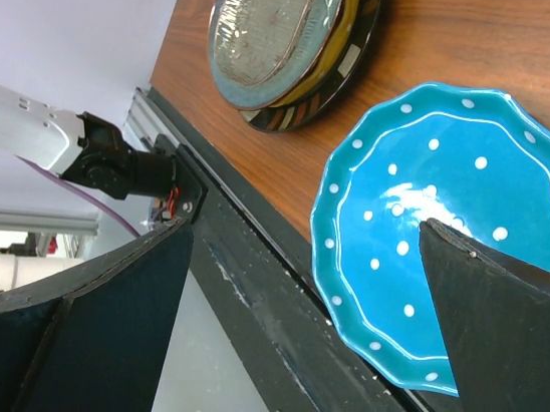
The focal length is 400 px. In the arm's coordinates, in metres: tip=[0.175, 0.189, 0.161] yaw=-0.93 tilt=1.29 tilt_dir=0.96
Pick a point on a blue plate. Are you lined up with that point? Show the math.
Blue plate: pixel (456, 155)
Going straight down, the gripper lands at: (481, 249)
Error right in the picture ~ -0.006 m
Error up in the picture ~ 0.061 m
Picture right, in the arm's axes = (cos(yaw), sin(yaw)) = (cos(-0.93), sin(-0.93)) = (0.598, -0.802)
Picture up, in the arm's axes = (-sin(yaw), cos(yaw)) = (0.802, 0.598)
Move = error right * picture right + error up * picture up = -0.006 * (0.598, -0.802) + 0.061 * (0.802, 0.598) = (0.045, 0.041) m
Goal = tip + move = (0.175, 0.189) + (0.045, 0.041) = (0.220, 0.230) m
Distance to move = sqrt(0.045**2 + 0.041**2) = 0.061 m
Lined up (within 0.02 m)? 0.061 >= 0.02, so no
